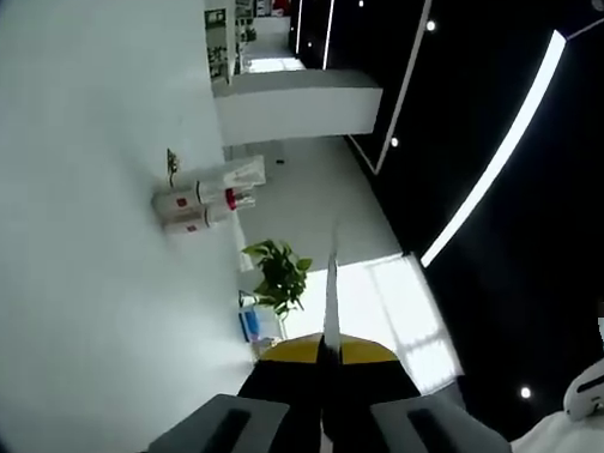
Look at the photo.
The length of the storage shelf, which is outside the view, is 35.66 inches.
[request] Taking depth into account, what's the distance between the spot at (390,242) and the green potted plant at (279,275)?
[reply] 2.27 m.
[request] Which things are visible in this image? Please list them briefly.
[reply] Gripper, pale tabletop, white containers, green plant, windows, ceiling lights
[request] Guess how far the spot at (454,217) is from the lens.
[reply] 1.99 m.
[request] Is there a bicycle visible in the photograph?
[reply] No, there is no bicycle visible in the photograph.
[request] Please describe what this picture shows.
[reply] The picture shows a sideways view of an indoor room with a pale tabletop, white containers with red markings, a leafy plant, bright windows and a dark ceiling with lights, with a gripper at the lower edge.
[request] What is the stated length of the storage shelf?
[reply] 35.66 inches
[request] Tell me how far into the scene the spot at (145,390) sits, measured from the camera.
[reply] 0.19 m.
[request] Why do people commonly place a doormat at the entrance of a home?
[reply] People commonly use a doormat so that dirt and moisture can be wiped from shoes before entering.
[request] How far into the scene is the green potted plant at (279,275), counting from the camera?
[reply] 1.22 m.
